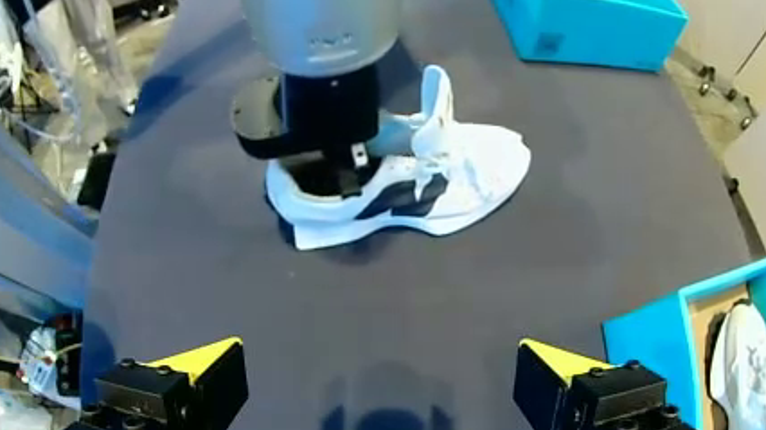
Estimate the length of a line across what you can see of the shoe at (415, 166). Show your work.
True size ≈ 24.1 cm
Endpoints: (293, 239), (483, 126)
Apparent size = sqrt((483 - 293)^2 + (239 - 126)^2) = 221 px
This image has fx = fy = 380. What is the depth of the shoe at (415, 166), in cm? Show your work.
Distance from the camera = focal length * true size / apparent size = 380 * 24.1 / 221 = 41.4 cm
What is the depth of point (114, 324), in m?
0.373
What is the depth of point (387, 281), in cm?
39.7
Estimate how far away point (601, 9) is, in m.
0.433
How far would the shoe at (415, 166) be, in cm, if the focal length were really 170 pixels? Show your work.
Distance from the camera = focal length * true size / apparent size = 170 * 24.1 / 221 = 18.5 cm
